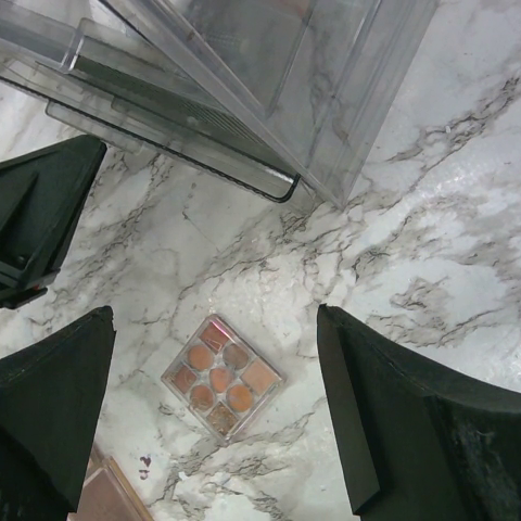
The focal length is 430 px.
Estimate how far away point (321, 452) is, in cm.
28.3
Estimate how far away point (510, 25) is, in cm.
24.7
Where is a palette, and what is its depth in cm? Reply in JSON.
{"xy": [219, 375], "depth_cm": 30.9}
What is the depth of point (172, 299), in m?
0.330
